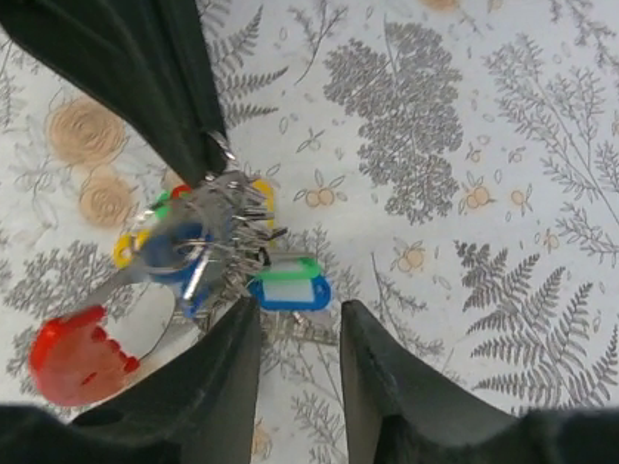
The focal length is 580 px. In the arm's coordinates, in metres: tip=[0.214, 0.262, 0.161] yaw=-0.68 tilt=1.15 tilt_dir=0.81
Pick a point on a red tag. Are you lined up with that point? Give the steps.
Red tag: at (79, 364)
Spot straight below the gripper: (246, 357)
Error right in the picture: about -0.060 m
Error up in the picture: about -0.011 m
Picture right, in the arm's axes = (cos(yaw), sin(yaw)) = (cos(-0.68), sin(-0.68)) = (0.778, -0.629)
Picture up, in the arm's axes = (-sin(yaw), cos(yaw)) = (0.629, 0.778)
Move = error right * picture right + error up * picture up = -0.060 * (0.778, -0.629) + (-0.011) * (0.629, 0.778) = (-0.054, 0.029) m
Target = tip + move = (0.214, 0.262) + (-0.054, 0.029) = (0.160, 0.291) m
Length of the move = sqrt((-0.054)^2 + 0.029^2) = 0.061 m
Lined up (within 0.02 m)? 0.061 >= 0.02, so no
